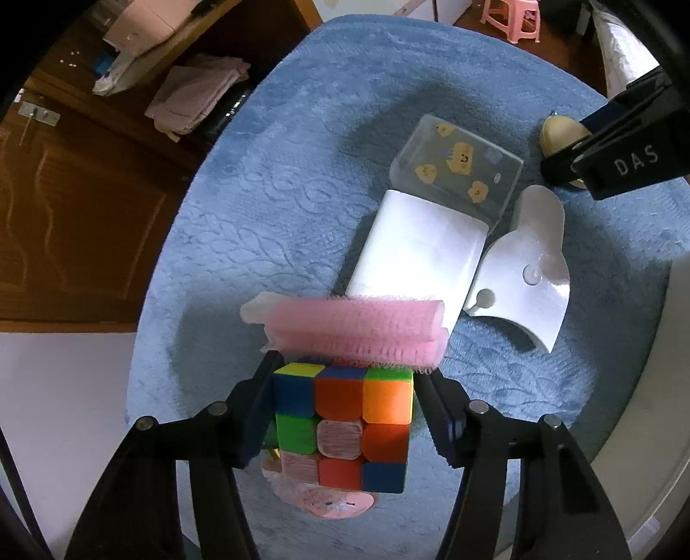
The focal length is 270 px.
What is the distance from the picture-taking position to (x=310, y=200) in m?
0.158

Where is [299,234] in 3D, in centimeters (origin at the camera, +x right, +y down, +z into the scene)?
(-2.8, -3.2, 15.8)

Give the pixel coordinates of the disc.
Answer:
(561, 136)

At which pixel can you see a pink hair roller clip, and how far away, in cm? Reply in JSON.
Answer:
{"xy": [354, 330], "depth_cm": 9.7}

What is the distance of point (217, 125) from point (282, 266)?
67.3 cm

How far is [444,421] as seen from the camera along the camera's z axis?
0.229ft

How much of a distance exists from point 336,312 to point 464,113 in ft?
0.498

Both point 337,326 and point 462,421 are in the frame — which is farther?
point 337,326

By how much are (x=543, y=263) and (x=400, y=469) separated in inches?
4.44

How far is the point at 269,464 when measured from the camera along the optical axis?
106 millimetres

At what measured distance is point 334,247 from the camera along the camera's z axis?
151 mm

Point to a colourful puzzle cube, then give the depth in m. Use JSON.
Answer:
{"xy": [341, 424], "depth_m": 0.089}

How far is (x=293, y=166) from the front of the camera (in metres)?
0.163

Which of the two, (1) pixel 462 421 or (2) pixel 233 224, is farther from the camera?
(2) pixel 233 224

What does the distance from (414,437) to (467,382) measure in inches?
1.72

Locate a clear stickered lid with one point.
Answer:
[452,163]

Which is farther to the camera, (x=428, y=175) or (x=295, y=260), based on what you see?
(x=295, y=260)

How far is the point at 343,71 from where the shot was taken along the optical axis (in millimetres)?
160

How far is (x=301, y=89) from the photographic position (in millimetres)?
168

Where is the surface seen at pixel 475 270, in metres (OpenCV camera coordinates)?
(0.061, -0.008, 0.115)

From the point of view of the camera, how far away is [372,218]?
0.480 ft
